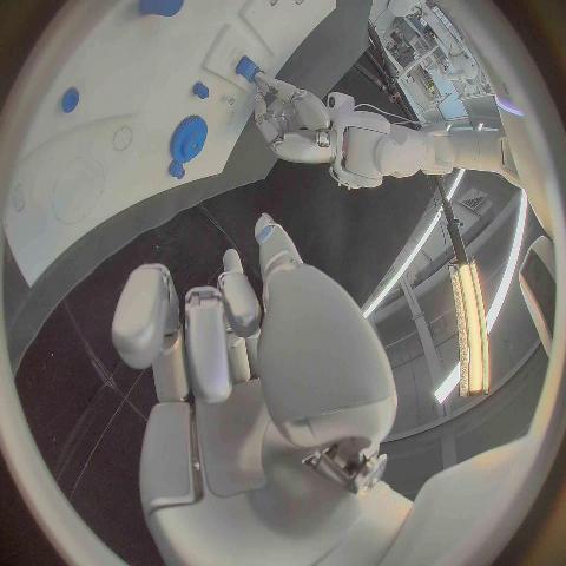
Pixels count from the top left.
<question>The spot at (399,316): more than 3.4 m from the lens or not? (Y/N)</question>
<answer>N</answer>
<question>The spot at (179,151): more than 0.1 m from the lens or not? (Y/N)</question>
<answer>Y</answer>
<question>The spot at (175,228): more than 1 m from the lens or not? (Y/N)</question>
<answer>N</answer>
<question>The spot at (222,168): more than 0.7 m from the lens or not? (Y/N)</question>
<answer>N</answer>
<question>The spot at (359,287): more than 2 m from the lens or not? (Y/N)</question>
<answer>N</answer>
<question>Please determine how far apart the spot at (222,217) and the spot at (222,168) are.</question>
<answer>Roughly 25.5 in in a straight line.</answer>
